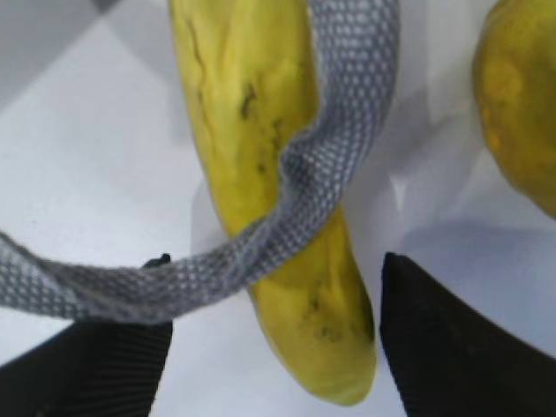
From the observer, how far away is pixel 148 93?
14.1cm

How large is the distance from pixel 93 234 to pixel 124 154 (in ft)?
0.107

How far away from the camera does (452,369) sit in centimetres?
7.9

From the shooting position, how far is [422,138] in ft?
0.479

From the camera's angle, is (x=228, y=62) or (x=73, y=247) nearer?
(x=228, y=62)

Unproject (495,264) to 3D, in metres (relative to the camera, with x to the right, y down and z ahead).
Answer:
(0.081, 0.021, 0.163)

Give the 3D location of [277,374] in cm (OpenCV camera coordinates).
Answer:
(0.0, 6.7, 17.9)

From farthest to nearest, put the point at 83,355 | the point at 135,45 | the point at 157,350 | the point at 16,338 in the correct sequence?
the point at 16,338 > the point at 135,45 > the point at 157,350 > the point at 83,355

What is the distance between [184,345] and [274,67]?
124mm

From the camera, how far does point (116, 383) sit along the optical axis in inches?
3.23

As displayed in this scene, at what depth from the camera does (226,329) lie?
0.560ft

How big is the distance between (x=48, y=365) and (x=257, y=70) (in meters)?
0.064

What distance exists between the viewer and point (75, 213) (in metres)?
0.156

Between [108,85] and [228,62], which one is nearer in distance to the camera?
[228,62]

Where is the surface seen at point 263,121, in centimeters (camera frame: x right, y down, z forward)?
(-0.3, -1.8, 9.0)

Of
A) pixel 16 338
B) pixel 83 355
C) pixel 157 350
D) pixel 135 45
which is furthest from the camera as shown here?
pixel 16 338

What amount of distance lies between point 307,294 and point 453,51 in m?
0.091

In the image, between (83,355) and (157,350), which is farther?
(157,350)

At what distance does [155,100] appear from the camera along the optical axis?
0.465ft

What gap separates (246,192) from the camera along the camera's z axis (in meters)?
0.097

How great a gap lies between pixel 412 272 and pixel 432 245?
0.197 feet

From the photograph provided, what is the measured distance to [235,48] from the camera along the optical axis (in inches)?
3.36

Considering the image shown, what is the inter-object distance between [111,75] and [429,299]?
0.115 meters
